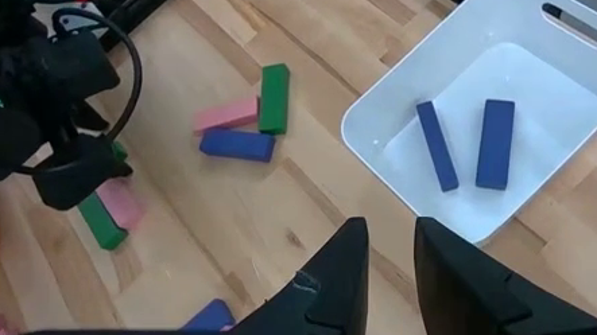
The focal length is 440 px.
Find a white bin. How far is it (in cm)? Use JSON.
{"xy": [499, 54], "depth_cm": 40.3}
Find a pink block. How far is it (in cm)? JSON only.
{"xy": [232, 115], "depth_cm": 44.4}
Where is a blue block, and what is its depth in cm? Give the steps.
Position in the image: (435, 143)
Endpoints: (423, 102), (450, 188)
Span in pixels = √((450 − 423)² + (188 − 102)²) = 90 px
Real span ≈ 7.8 cm
Distance from the camera = focal length × real span / span in pixels = 440 × 7.8 / 90 = 38.1 cm
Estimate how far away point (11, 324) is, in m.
0.438
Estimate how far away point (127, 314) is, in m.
0.410
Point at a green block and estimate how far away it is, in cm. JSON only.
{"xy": [274, 80], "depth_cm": 44.8}
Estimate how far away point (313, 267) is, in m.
0.077
